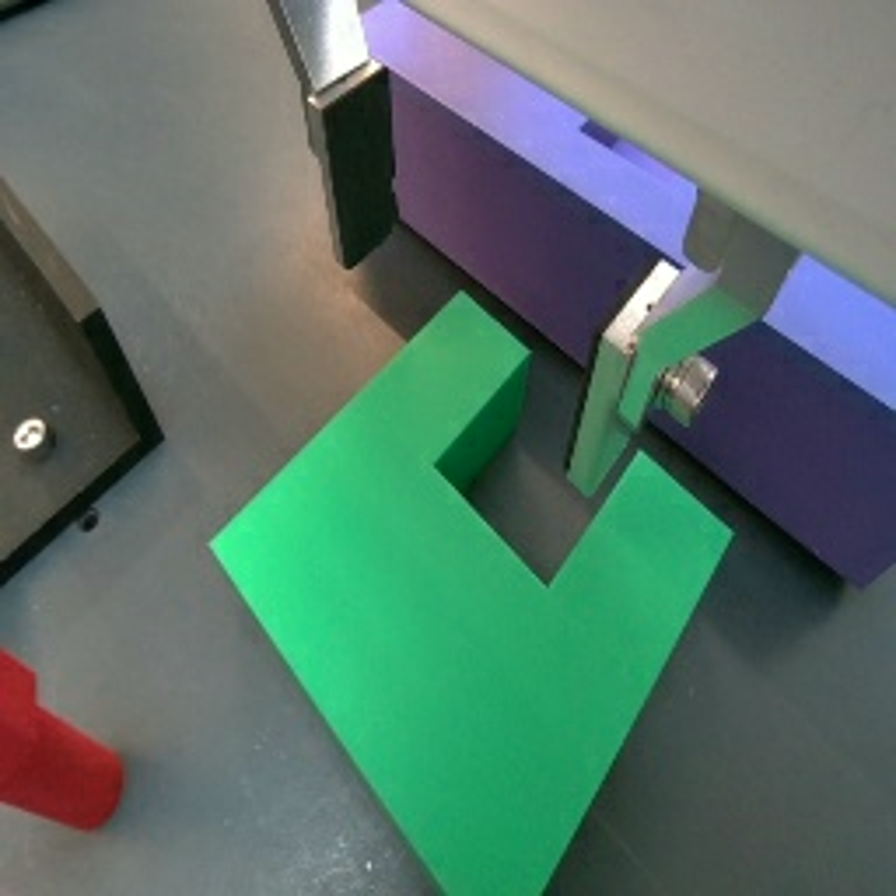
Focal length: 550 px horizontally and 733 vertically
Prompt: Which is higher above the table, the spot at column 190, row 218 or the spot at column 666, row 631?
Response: The spot at column 666, row 631 is higher.

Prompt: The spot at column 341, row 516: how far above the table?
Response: It's 3.0 cm up.

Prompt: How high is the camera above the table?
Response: It's 15.9 cm up.

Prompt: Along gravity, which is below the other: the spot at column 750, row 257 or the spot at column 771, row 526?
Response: The spot at column 771, row 526 is lower.

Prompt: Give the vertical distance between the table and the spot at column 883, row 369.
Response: Its height is 5.4 cm.

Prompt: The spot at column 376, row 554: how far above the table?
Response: Its height is 2.9 cm.

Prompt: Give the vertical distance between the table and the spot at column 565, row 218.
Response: It's 4.5 cm up.

